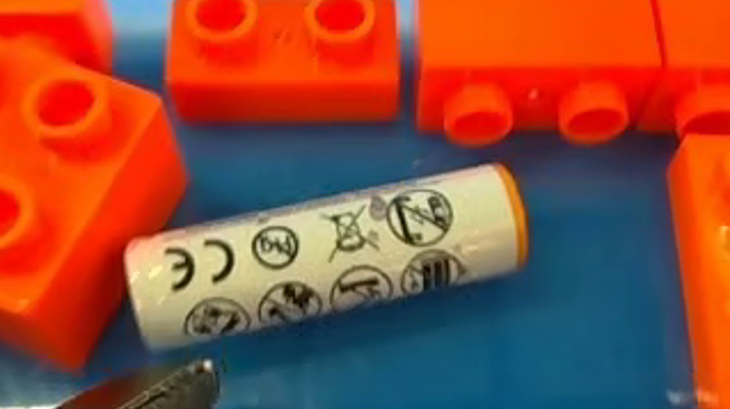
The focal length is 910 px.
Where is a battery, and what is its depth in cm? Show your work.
Pixel: (392, 243)
Endpoints: (131, 298), (522, 214)
Size in pixels = √((522 - 131)² + (298 - 214)²) = 400 px
True size ≈ 4.8 cm
Depth = focal length · true size / size in pixels = 910 · 4.8 / 400 = 10.9 cm
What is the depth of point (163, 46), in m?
0.130
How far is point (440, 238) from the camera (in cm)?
10.9
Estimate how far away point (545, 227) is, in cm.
12.3
